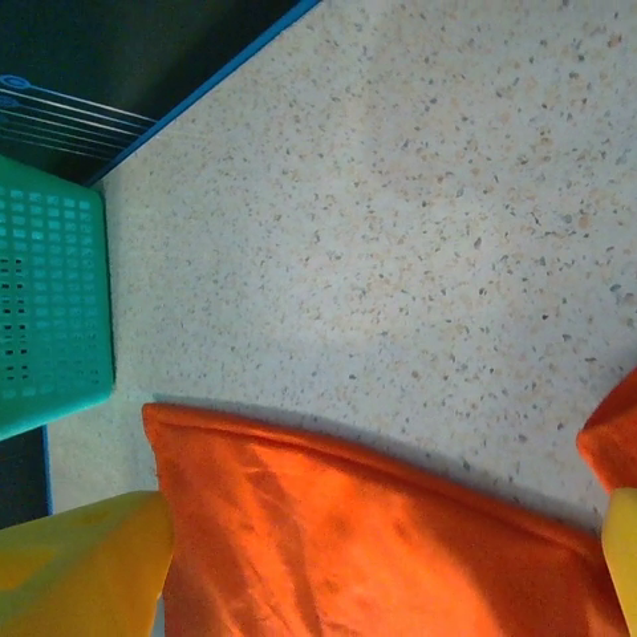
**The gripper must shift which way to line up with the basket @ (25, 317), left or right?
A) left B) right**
A

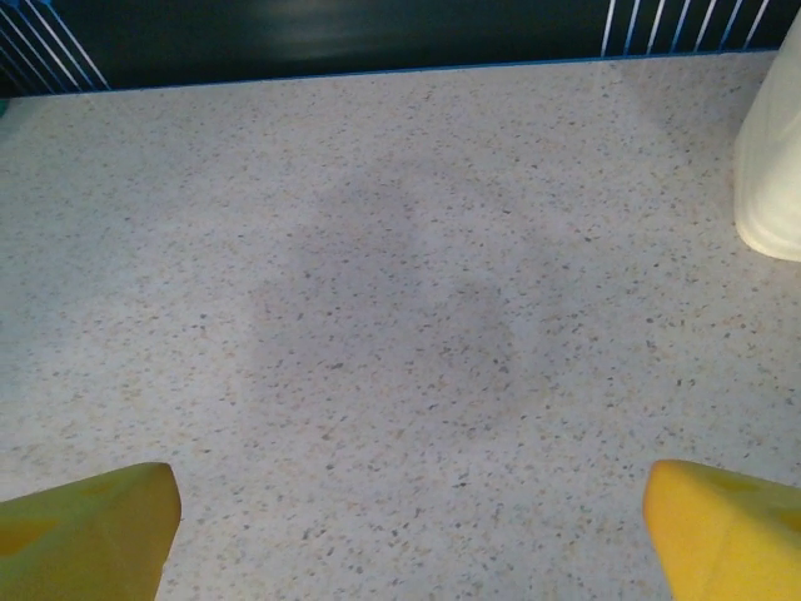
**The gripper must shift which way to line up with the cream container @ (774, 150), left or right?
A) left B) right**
B

